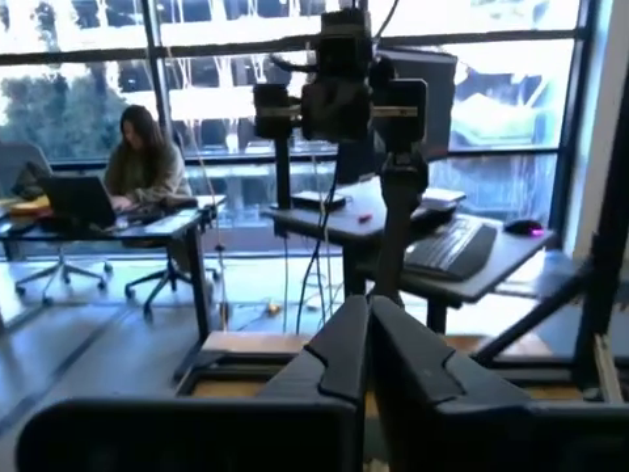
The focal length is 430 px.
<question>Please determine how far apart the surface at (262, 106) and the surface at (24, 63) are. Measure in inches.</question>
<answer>It's about 139.1 inches.</answer>
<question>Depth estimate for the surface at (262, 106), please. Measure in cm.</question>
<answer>Estimated at 47.7 centimetres.</answer>
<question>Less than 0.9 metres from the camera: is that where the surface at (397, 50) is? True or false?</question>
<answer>False</answer>
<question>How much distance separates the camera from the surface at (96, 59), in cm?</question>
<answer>About 309.2 centimetres.</answer>
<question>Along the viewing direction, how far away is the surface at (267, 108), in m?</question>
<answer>I'd say 0.477 metres.</answer>
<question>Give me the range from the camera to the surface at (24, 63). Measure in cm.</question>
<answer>It's 312.5 centimetres away.</answer>
